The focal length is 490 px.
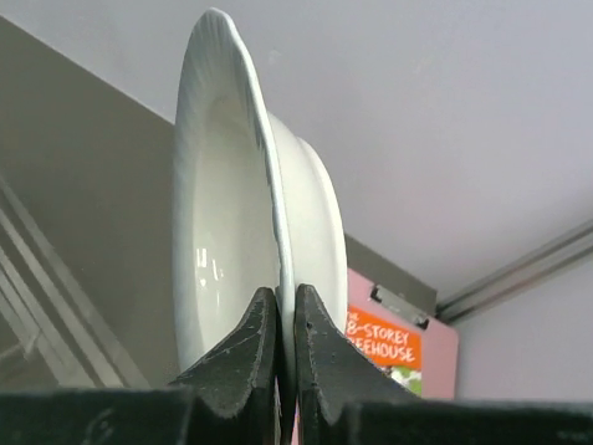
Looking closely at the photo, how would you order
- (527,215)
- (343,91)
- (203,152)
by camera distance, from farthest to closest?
1. (527,215)
2. (343,91)
3. (203,152)

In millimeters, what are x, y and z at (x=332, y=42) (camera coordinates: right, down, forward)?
(38, -188, 514)

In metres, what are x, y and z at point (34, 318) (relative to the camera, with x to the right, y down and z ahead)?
(-0.236, 0.087, 0.436)

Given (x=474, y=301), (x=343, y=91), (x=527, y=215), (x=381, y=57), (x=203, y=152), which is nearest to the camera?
(x=203, y=152)

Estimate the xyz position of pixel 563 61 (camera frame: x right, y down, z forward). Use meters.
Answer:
(0.257, -0.155, 0.465)

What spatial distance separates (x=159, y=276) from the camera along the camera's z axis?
0.521 meters

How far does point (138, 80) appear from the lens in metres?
0.613

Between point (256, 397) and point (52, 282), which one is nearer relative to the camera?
point (256, 397)

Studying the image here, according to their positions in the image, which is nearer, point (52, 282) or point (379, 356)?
point (52, 282)

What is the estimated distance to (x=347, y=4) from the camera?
18.97 inches

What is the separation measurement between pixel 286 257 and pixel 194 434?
93mm

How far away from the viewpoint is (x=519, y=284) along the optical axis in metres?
0.649

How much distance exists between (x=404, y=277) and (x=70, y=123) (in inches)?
19.33

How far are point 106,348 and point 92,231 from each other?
0.410ft

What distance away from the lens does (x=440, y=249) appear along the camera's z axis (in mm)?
686

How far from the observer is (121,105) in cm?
61.4

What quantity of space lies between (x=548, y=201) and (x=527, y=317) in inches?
5.94

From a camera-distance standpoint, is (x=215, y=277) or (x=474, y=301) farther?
(x=474, y=301)

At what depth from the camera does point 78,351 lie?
1.447ft

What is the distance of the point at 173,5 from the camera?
0.530 metres

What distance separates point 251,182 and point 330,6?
0.329 metres

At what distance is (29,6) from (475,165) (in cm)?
55.9

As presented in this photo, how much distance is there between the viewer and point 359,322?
59.8 centimetres
